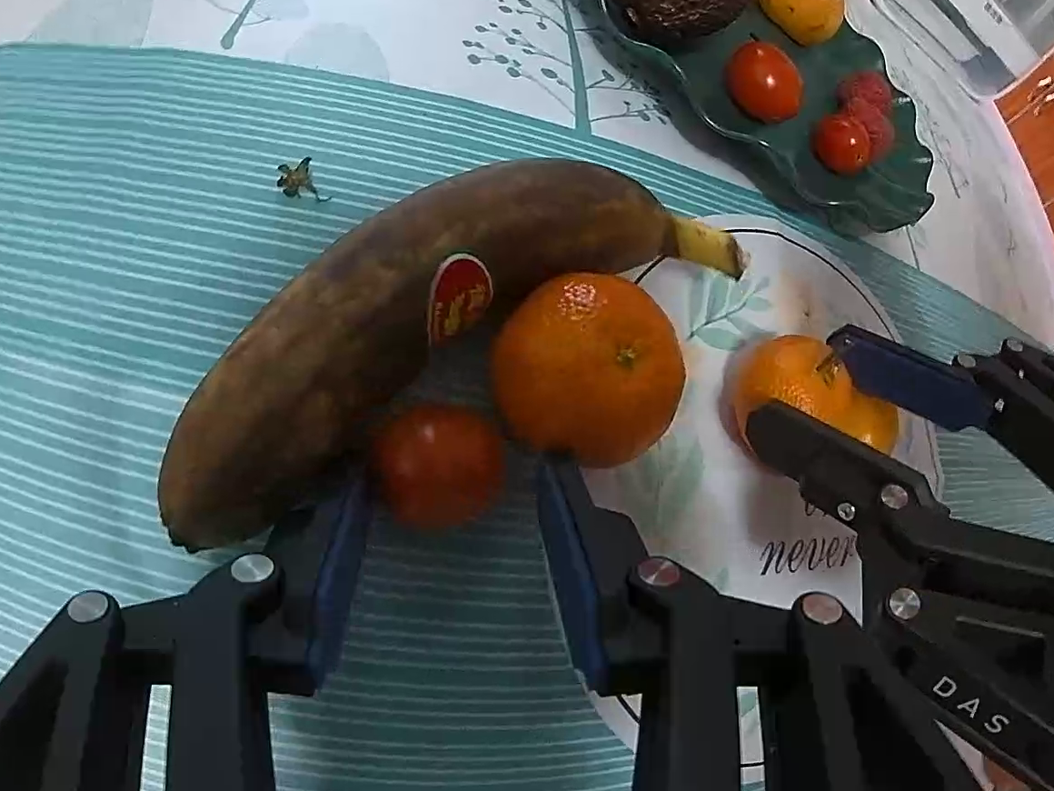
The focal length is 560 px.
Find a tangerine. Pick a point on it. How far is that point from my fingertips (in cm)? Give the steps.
Where the fingertips would meet: pixel (445, 469), depth: about 13.1 cm
Tangerine: pixel (588, 375), depth: about 11.2 cm
Ahead = object depth - fingertip depth = 11.2 - 13.1 = -1.9 cm
Right of the fingertips: about 2.9 cm
Down from the fingertips: about -2.4 cm
Distance = sqrt(ahead^2 + right^2 + down^2) = sqrt((-1.9)^2 + 2.9^2 + (-2.4)^2) = 4.2 cm
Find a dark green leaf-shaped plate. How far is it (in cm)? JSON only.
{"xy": [886, 198], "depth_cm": 20.1}
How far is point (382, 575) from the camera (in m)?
0.122
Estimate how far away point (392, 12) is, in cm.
18.6
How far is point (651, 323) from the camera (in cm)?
11.8
